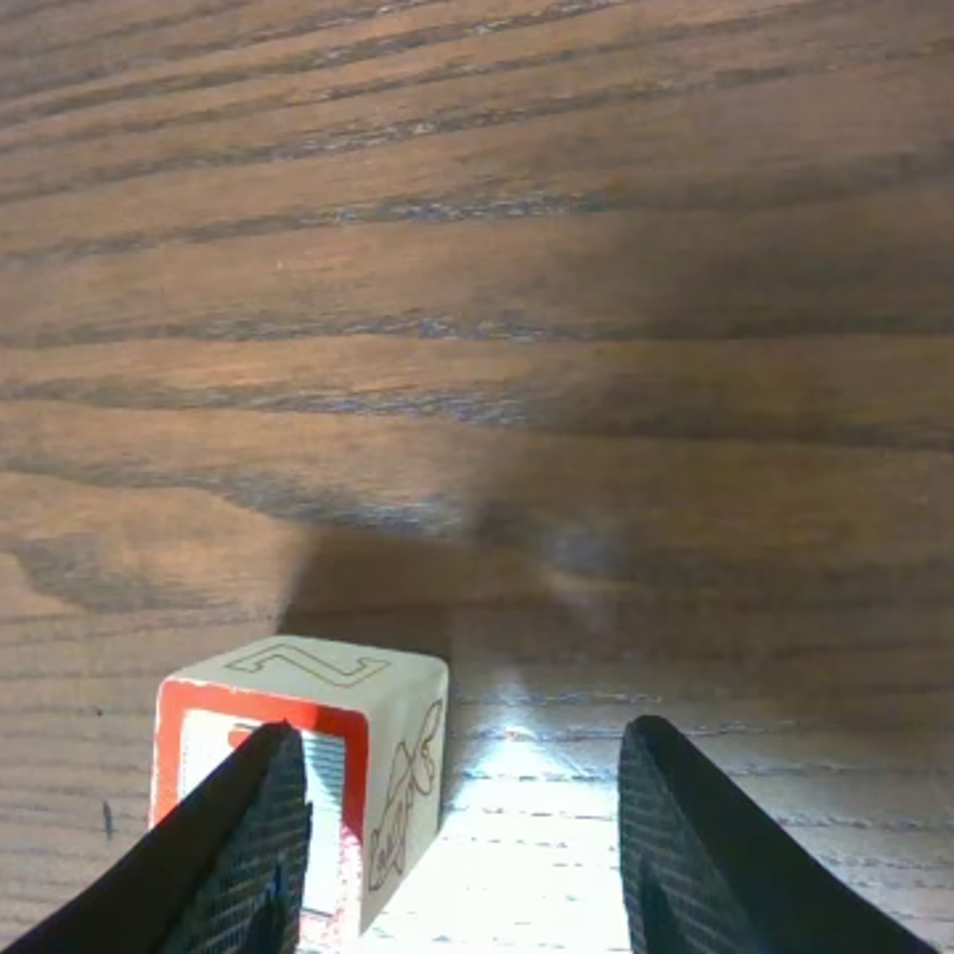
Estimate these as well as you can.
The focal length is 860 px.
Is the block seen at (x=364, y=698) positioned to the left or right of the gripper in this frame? Looks like left.
